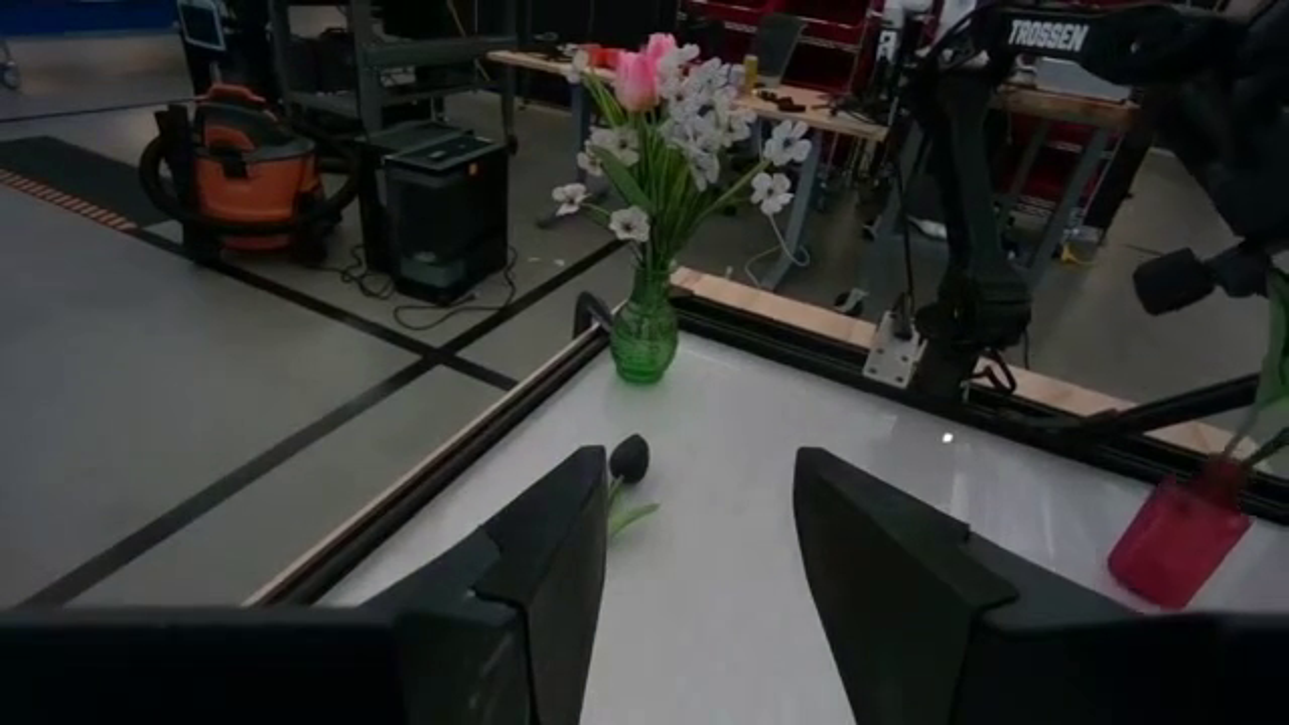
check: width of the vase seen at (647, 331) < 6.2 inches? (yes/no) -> Yes
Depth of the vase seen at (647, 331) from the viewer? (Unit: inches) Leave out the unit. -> 27.0
